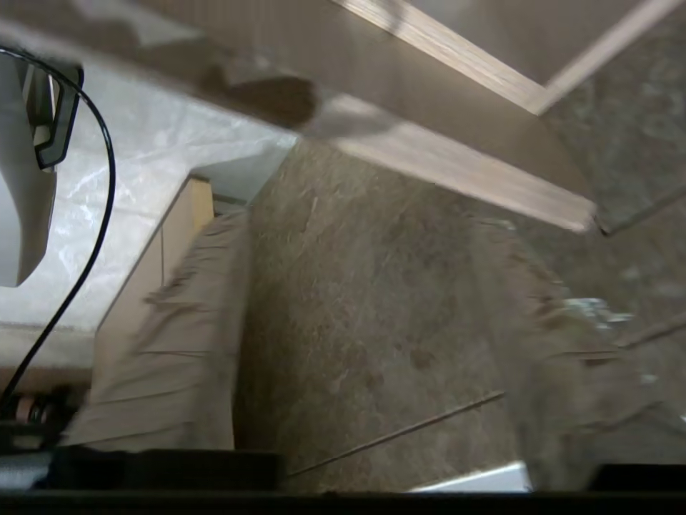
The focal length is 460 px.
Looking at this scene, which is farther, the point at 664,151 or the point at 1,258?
the point at 1,258

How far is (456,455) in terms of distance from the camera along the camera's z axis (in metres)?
0.478

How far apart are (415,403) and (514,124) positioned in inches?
13.30

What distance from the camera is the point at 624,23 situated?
0.943 ft

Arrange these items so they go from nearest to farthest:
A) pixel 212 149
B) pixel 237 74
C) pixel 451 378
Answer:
1. pixel 237 74
2. pixel 451 378
3. pixel 212 149

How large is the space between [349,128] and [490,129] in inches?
4.35

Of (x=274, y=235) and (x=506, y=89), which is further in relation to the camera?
(x=274, y=235)

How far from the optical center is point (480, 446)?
1.498 ft

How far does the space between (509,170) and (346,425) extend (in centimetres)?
45.5

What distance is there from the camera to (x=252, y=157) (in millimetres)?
858

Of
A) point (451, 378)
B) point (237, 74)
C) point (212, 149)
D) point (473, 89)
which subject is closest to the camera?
point (237, 74)

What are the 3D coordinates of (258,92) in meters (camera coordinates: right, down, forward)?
(-0.034, -0.066, 0.183)

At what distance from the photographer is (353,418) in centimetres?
61.0

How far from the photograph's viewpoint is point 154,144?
774mm

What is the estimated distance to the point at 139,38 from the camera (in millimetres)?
157

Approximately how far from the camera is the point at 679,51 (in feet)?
1.184

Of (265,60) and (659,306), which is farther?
(659,306)

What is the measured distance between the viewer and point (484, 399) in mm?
459

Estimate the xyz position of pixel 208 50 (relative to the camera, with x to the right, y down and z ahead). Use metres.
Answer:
(-0.050, -0.077, 0.169)

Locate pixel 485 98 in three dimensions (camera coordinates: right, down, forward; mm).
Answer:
(91, -102, 299)

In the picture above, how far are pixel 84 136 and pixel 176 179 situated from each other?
0.575 feet

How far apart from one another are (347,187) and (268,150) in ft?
0.766

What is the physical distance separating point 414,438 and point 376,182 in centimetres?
33.4
